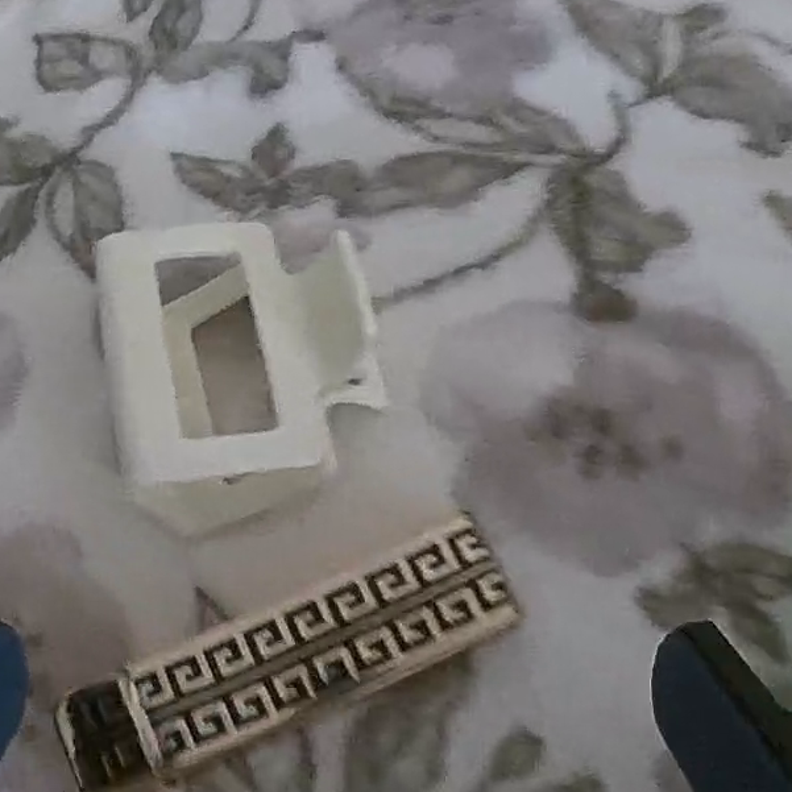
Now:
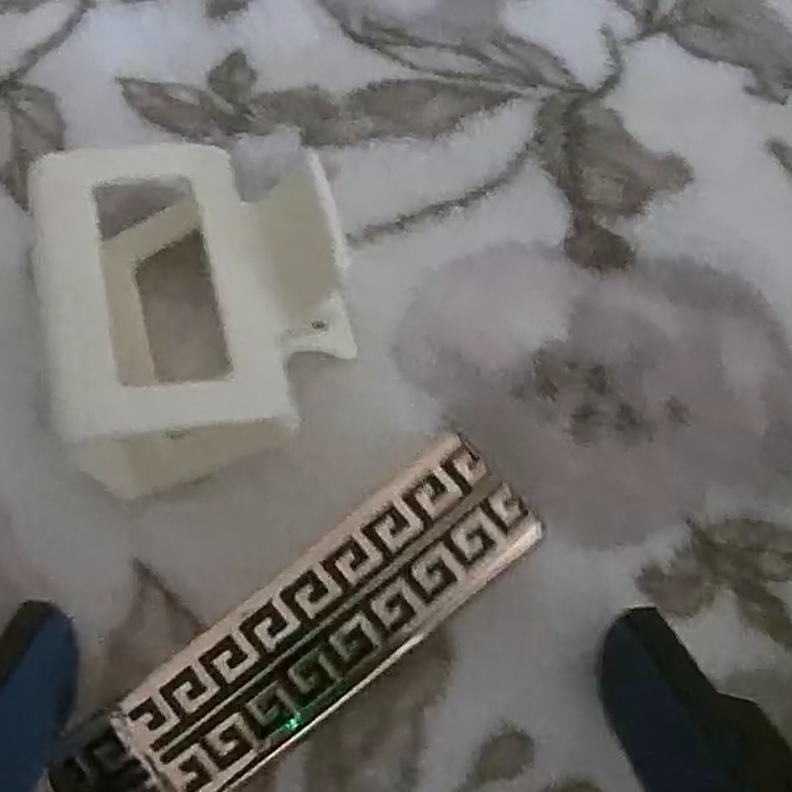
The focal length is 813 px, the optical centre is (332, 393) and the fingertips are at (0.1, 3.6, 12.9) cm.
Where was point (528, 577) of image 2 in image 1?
[538, 605]
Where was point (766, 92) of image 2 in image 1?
[762, 147]
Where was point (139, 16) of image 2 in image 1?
[186, 94]
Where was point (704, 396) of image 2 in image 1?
[699, 433]
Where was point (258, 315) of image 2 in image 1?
[301, 374]
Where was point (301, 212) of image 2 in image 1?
[335, 285]
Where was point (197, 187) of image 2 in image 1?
[245, 261]
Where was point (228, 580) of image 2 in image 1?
[274, 603]
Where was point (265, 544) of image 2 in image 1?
[307, 573]
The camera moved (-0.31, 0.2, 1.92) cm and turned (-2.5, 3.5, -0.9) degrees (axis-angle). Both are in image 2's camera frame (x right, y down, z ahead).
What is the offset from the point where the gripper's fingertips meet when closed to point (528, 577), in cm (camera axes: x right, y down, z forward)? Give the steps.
Match in image 1: (538, 605)
Lens distortion: small
Corrected for the turn = (538, 605) rotated by (2.5, -3.5, 0.9) degrees = (481, 568)
Disparity in x = 481 - 528 = -47 px
Pixels from centre = 481 - 332 = 149 px
Depth = (focal length × move right - pixels from centre × move ahead) / disparity = (813 × (-0.31) - 149 × 1.92) / (-47) = (-252.03 - 286.08) / (-47) = -538.11 / (-47) = 11.4 cm
Right of the camera ≈ 2.9 cm
Down from the camera ≈ 2.7 cm
From the fingertips = (right, down, depth) - fingertips = (2.9, 2.7, 11.4) - (0.1, 3.6, 12.9) = (2.8, -0.9, -1.5) cm
Between the fingers? maybe
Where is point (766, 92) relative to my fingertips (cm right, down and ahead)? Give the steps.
Match in image 1: (762, 147)
Lens distortion: too large to triangulate
Estimated depth ≈ 15.5 cm
Right of the camera ≈ 9.7 cm
Down from the camera ≈ -6.8 cm
From the fingertips = (right, down, depth) - fingertips = (9.7, -6.8, 15.5) - (0.1, 3.6, 12.9) = (9.6, -10.4, 2.6) cm
Between the fingers? no
